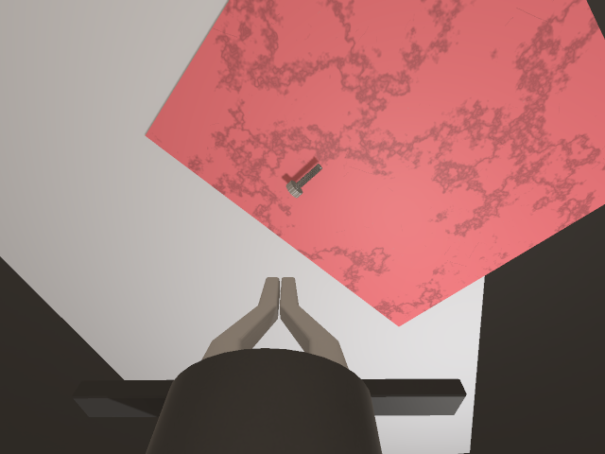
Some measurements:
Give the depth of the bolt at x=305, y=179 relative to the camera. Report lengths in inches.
15.4
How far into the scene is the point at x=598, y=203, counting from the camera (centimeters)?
41.9
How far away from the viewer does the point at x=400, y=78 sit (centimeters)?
33.9
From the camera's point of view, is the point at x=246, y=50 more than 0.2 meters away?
Yep
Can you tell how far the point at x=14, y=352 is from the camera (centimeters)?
202.7
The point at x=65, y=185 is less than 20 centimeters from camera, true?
Nope
